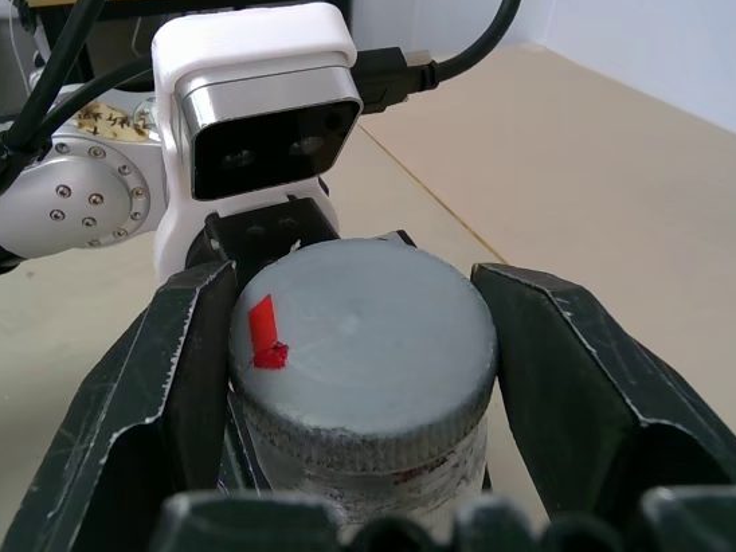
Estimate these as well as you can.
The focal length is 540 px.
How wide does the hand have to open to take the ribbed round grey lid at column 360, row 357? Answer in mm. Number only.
42
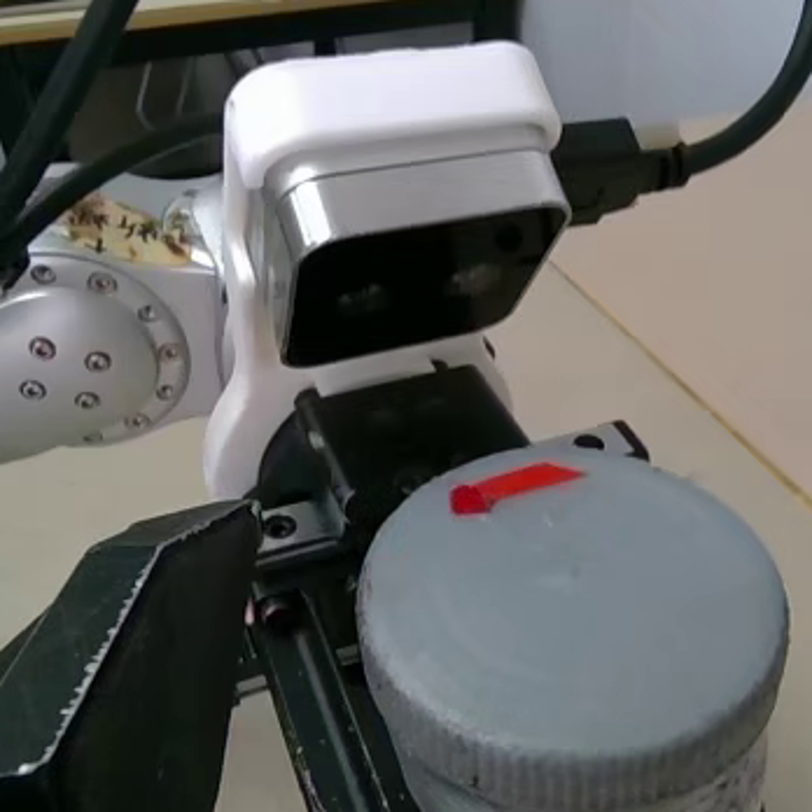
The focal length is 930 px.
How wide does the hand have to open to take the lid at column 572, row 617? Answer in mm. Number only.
46
